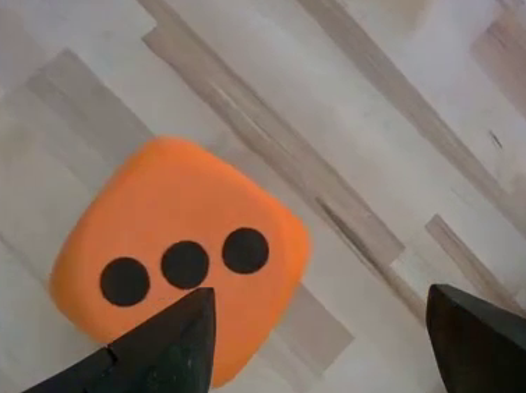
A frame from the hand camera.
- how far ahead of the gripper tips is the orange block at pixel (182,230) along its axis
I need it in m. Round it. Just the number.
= 0.06
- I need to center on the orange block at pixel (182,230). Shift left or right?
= left
